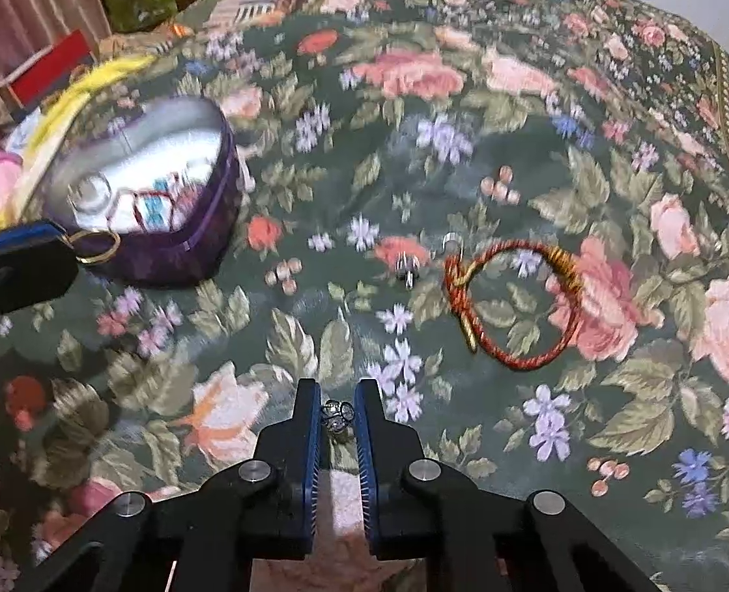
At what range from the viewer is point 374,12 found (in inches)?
17.01

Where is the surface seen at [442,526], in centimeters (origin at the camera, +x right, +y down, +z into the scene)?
(1.5, 4.2, 6.4)

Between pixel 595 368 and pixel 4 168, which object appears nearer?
pixel 595 368

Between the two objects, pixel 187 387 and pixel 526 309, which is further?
pixel 526 309

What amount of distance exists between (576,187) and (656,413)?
11.1cm

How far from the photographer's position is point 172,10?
1086 millimetres

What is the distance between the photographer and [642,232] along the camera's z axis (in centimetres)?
16.2

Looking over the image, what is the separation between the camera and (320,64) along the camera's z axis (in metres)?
0.222

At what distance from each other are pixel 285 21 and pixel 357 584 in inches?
14.56

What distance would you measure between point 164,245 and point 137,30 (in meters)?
1.732

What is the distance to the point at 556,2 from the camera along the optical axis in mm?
448

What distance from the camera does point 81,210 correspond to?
0.154 metres

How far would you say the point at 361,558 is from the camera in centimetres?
10.8

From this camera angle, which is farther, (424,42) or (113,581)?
(424,42)

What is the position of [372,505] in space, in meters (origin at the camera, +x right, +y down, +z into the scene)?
(0.002, 0.042, 0.073)

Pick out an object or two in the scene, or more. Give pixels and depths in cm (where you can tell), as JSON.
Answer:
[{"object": "gold ring", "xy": [96, 247]}, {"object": "tin", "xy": [205, 227], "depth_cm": 15.1}]

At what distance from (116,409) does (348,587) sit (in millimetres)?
105

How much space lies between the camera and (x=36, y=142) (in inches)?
13.90
